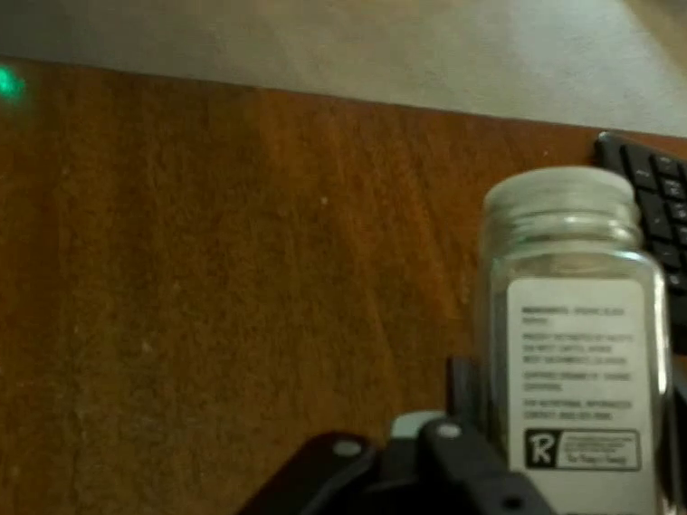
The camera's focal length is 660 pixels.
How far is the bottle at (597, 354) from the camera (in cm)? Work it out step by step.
Physical span ~ 4.2 cm
Opposite edges: (480, 361), (669, 351)
Span in the image = sqrt((669 - 480)**2 + (361 - 351)**2) = 189 px
Distance = focal length * physical span / span in the image = 660 * 4.2 / 189 = 14.7 cm
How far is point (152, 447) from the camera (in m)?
0.213
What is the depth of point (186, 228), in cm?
26.2
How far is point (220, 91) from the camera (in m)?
0.307
